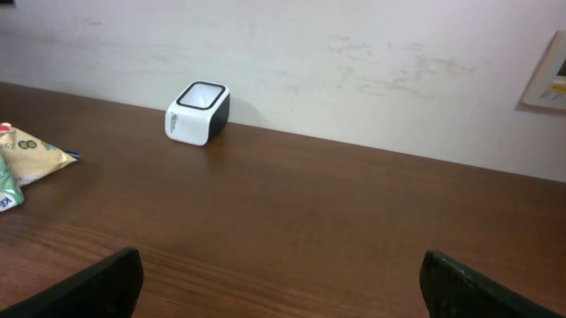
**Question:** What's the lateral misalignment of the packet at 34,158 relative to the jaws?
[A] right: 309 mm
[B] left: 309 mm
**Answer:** [B]

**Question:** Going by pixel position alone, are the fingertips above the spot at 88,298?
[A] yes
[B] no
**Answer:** [A]

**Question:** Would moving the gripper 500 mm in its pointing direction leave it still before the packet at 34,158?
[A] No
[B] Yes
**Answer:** [A]

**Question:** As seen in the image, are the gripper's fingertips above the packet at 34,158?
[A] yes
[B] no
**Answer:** [B]

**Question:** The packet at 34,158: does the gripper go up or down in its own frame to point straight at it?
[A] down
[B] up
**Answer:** [A]

